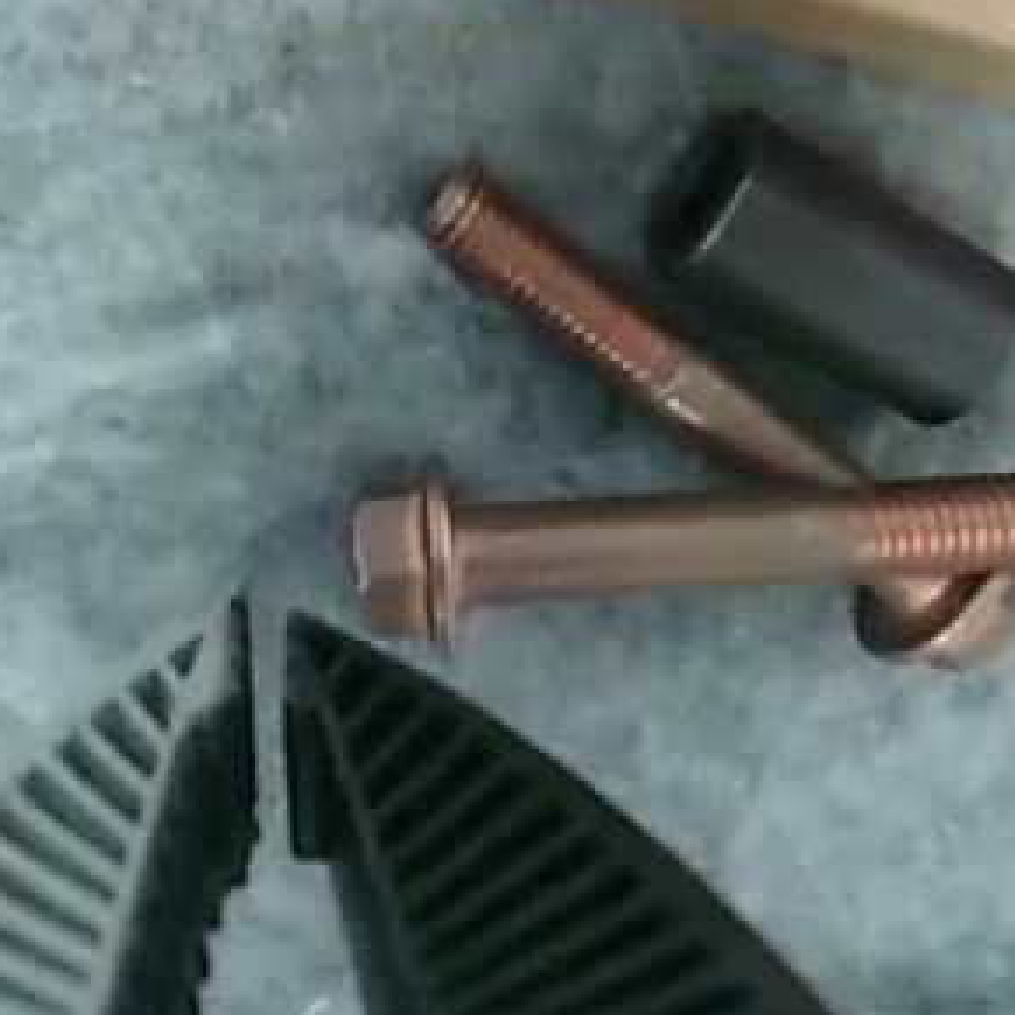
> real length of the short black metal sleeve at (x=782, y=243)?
0.037 metres
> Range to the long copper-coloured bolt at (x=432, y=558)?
0.147 metres
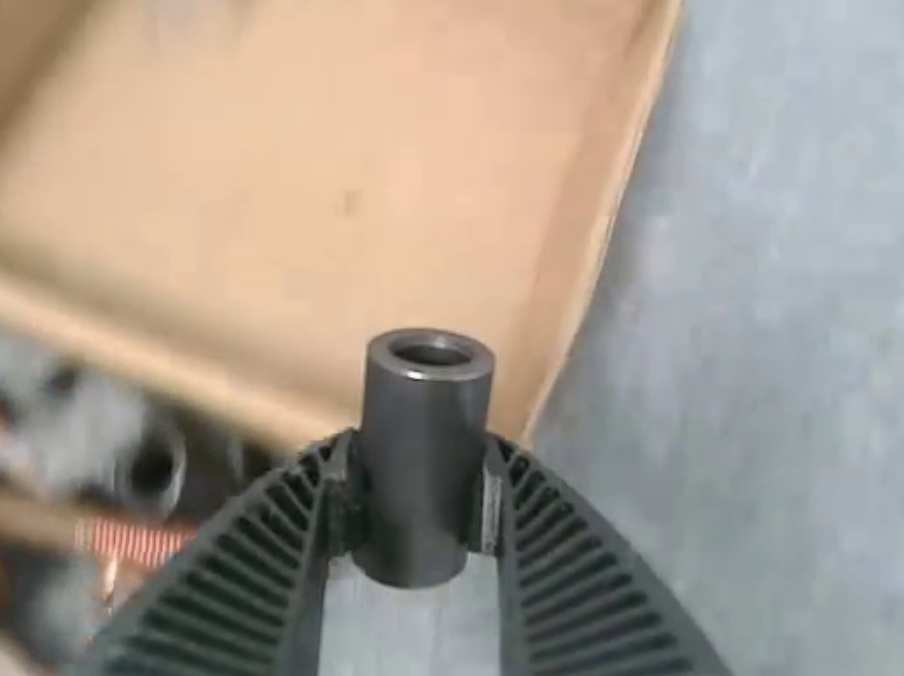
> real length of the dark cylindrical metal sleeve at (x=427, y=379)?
0.039 metres
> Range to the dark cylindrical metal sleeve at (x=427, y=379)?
0.106 metres
